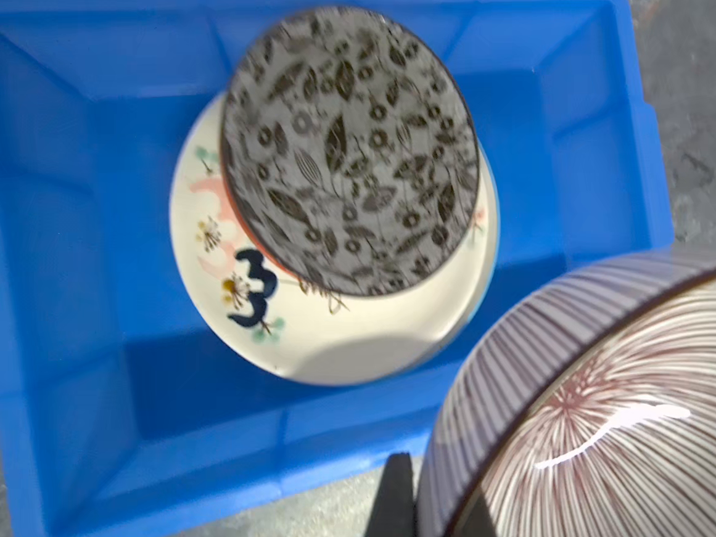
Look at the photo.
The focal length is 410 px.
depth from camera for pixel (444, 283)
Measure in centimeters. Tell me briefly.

It's about 28.1cm away.

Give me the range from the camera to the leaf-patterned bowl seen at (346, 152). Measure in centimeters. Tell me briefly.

Its depth is about 22.6cm.

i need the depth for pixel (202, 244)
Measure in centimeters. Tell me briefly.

Somewhere near 27.0cm.

